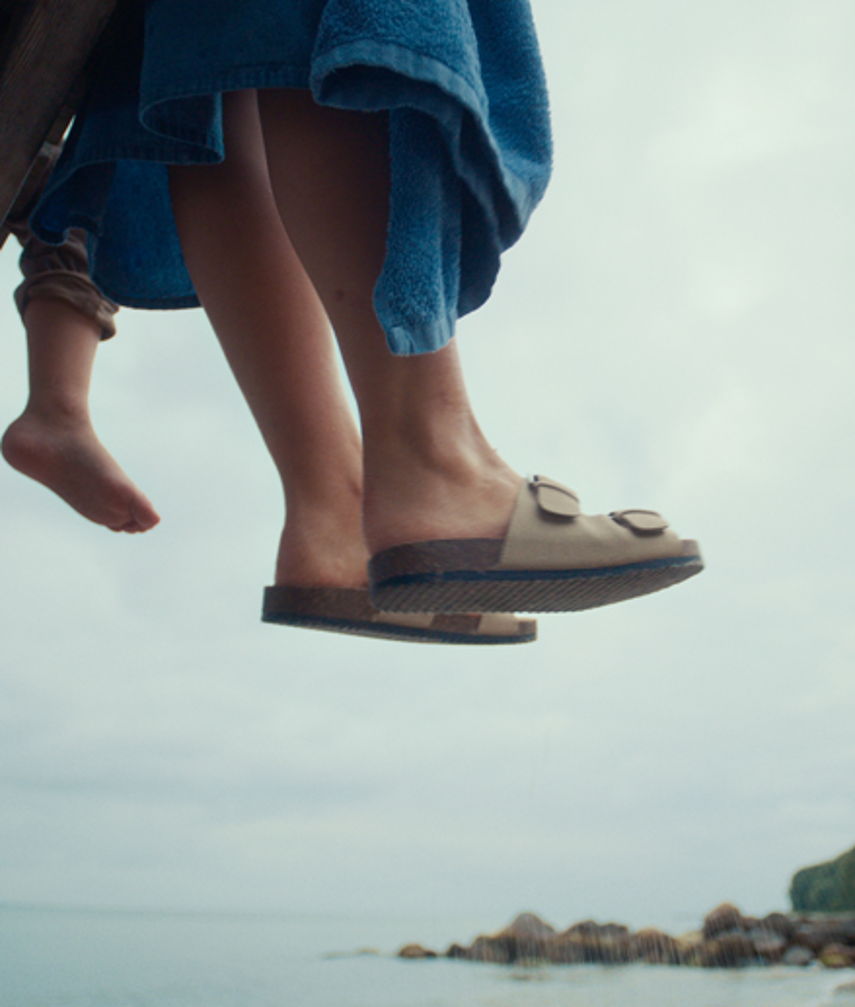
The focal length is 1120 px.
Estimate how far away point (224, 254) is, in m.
0.912
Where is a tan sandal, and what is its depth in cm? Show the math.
Location: (536, 561)
Edges: (372, 577), (696, 542)
Span in the image = sqrt((696 - 372)^2 + (577 - 542)^2) = 326 px
Actual span ≈ 23.5 cm
Depth = focal length * actual span / span in the image = 1120 * 23.5 / 326 = 80.7 cm
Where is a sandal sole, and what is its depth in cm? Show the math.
Location: (509, 591)
Edges: (372, 579), (700, 571)
Span in the image = sqrt((700 - 372)^2 + (579 - 571)^2) = 328 px
Actual span ≈ 23.4 cm
Depth = focal length * actual span / span in the image = 1120 * 23.4 / 328 = 79.9 cm
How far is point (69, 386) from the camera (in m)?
1.146
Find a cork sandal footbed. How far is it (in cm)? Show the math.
Location: (386, 624)
Edges: (263, 604), (536, 637)
Span in the image = sqrt((536 - 263)^2 + (637 - 604)^2) = 275 px
Actual span ≈ 22.6 cm
Depth = focal length * actual span / span in the image = 1120 * 22.6 / 275 = 92.0 cm
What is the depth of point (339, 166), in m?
0.805
